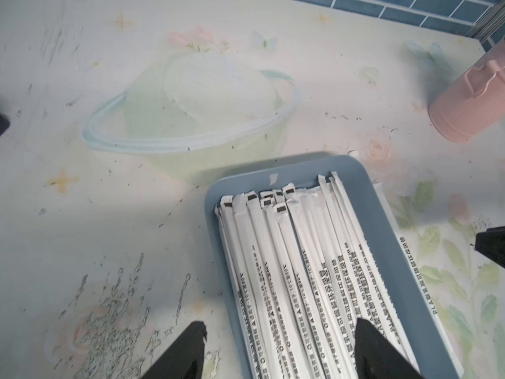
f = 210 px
Input: How far past the fingertips, in the pointing direction, is the packed straws at <294, 279>?
Output: 3.8 in
Input: How far does the packed straws at <294, 279> sit to either side of the jaws?
Output: Right: 0.6 in
